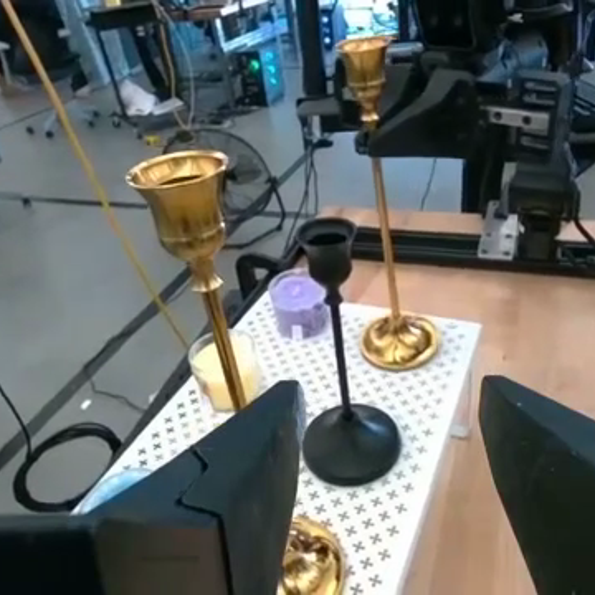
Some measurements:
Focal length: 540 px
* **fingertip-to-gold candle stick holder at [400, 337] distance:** 351 mm.
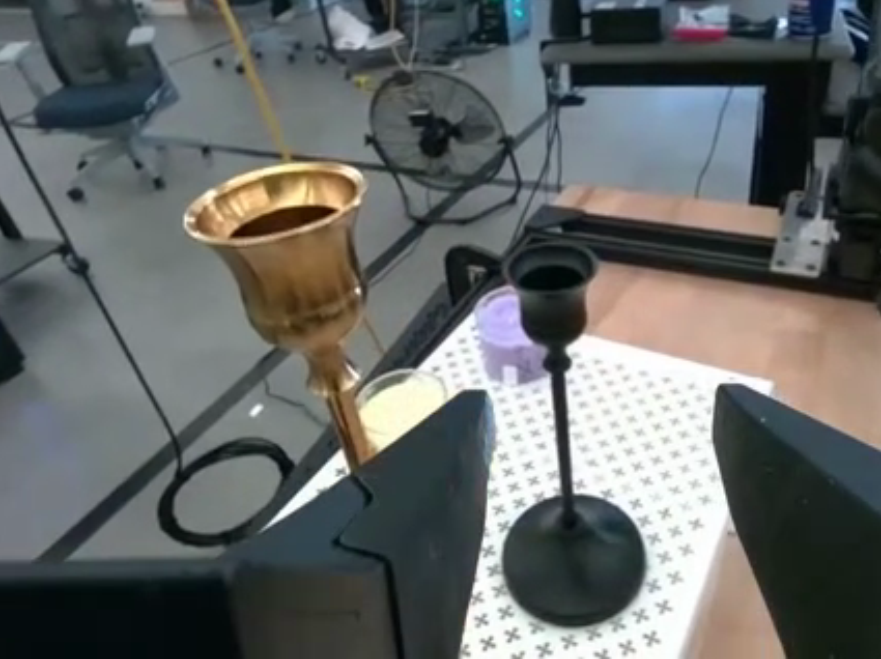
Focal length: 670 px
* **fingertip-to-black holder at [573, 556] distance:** 221 mm.
